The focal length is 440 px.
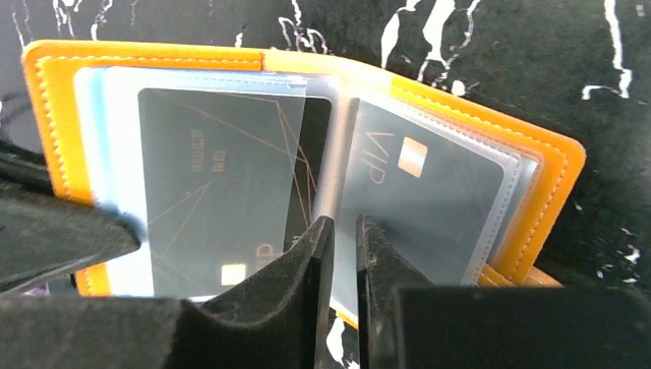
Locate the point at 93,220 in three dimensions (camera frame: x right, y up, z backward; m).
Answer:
(-0.069, -0.011, -0.139)

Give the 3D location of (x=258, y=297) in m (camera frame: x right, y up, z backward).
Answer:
(-0.012, -0.020, -0.082)

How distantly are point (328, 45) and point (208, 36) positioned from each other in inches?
2.36

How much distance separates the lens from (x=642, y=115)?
0.100 metres

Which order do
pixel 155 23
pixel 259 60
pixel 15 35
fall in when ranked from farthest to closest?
pixel 15 35 → pixel 155 23 → pixel 259 60

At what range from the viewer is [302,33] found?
15.4 centimetres

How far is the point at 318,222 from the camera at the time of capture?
141mm

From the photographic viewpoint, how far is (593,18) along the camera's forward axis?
3.94 inches

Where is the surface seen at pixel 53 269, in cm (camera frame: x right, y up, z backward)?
(-8.4, -2.6, -14.5)

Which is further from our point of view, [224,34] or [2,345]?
[224,34]

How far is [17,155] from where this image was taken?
0.139 metres

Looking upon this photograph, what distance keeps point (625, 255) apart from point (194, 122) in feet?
0.413

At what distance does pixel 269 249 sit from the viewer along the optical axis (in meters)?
0.162

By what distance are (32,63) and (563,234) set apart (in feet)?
0.491

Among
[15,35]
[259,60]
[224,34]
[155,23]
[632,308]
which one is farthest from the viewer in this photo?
[15,35]

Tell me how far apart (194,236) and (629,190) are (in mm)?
131

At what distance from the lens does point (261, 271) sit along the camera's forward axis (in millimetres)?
98

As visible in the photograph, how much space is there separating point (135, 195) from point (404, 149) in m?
0.083

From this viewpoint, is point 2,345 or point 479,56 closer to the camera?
point 2,345

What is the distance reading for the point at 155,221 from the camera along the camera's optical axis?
0.480 feet

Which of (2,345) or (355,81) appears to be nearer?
(2,345)

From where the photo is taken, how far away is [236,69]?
130mm

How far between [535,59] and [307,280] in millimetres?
81
